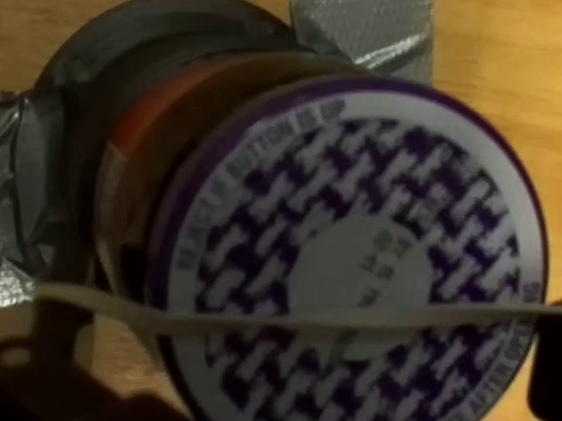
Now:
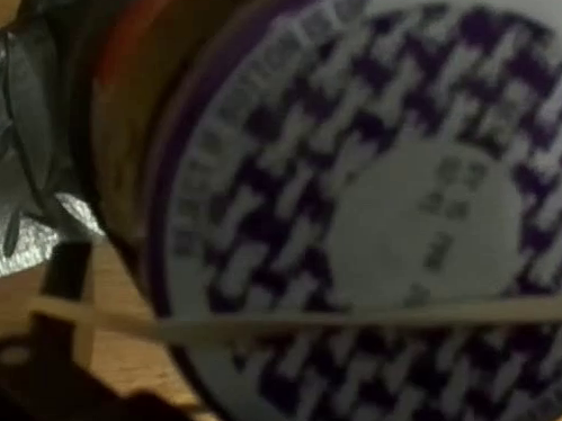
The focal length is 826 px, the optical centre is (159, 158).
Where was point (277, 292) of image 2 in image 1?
[247, 310]
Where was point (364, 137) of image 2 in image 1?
[326, 205]
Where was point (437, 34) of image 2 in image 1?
[388, 141]
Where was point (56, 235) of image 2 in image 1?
[31, 283]
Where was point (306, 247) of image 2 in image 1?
[273, 279]
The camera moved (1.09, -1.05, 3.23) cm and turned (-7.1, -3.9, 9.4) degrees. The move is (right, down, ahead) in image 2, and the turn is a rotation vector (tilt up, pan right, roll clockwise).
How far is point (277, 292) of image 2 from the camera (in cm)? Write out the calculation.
Same point in image 1: (247, 310)
Lens distortion: small
Without the rotation = (247, 310) rotated by (7.1, 3.9, -9.4) degrees = (318, 187)
Parallax in y = 187 - 292 = -105 px
Pixels from centre = 187 - 158 = 29 px
Depth = (focal length × move down - pixels from centre × move ahead) / parallax = (826 × (-1.05) - 29 × 3.23) / (-105) = (-867.3 - 93.67) / (-105) = -960.97 / (-105) = 9.2 cm
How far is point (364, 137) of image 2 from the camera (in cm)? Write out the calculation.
Same point in image 1: (326, 205)
Lens distortion: small
Without the rotation = (326, 205) rotated by (7.1, 3.9, -9.4) degrees = (383, 70)
Parallax in y = 70 - 137 = -67 px
Pixels from centre = 70 - 158 = -88 px
Depth = (focal length × move down - pixels from centre × move ahead) / parallax = (826 × (-1.05) - (-88) × 3.23) / (-67) = (-867.3 - (-284.24)) / (-67) = -583.06 / (-67) = 8.7 cm
